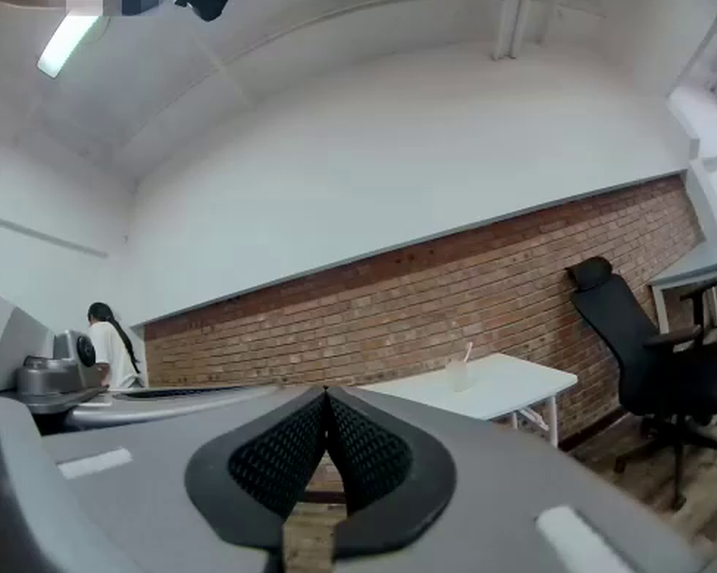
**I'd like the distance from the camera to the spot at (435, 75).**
1.24 m

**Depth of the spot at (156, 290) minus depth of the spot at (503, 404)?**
0.81 m

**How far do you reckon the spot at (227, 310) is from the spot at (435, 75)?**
2.31 m

